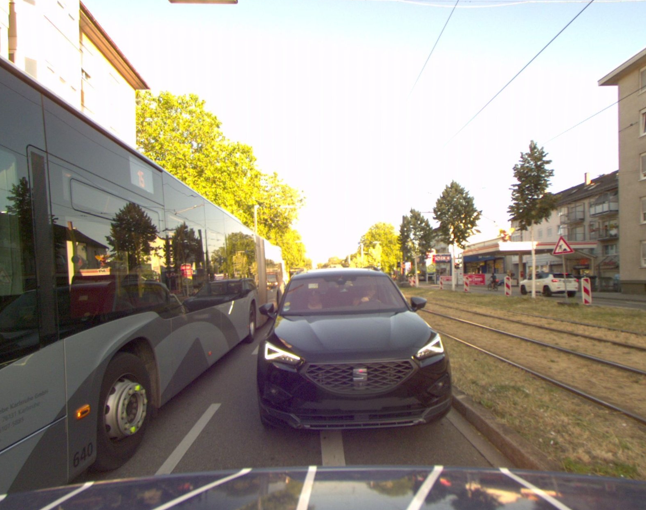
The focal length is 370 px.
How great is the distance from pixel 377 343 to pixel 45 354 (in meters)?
2.58

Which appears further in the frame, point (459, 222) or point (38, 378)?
point (459, 222)

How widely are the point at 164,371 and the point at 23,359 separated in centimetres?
187

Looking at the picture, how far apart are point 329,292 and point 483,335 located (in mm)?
6588

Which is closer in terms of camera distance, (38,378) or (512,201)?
(38,378)

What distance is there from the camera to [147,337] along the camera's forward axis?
346 centimetres

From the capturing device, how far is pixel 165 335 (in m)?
3.86

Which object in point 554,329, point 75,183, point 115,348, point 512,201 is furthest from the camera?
point 512,201

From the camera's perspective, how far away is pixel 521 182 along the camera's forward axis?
17960 mm

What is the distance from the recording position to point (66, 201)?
257cm

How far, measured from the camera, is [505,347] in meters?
8.05

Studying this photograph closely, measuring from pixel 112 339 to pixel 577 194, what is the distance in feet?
208

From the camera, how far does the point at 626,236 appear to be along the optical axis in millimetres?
24988

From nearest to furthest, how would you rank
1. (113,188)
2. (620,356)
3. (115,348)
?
(115,348), (113,188), (620,356)

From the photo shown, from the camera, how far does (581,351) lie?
7608mm

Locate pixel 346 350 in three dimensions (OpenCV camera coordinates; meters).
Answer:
(0.20, 0.85, 3.27)

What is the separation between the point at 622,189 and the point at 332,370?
30289 millimetres

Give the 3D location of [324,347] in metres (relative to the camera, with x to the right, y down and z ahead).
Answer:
(0.01, 0.89, 3.50)

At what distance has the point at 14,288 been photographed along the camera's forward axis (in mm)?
1997

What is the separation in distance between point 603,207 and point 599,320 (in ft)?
138

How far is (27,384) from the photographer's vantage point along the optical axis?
2000 millimetres

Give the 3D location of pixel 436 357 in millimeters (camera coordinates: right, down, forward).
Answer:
(983, 906, 3224)

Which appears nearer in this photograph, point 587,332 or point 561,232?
point 587,332
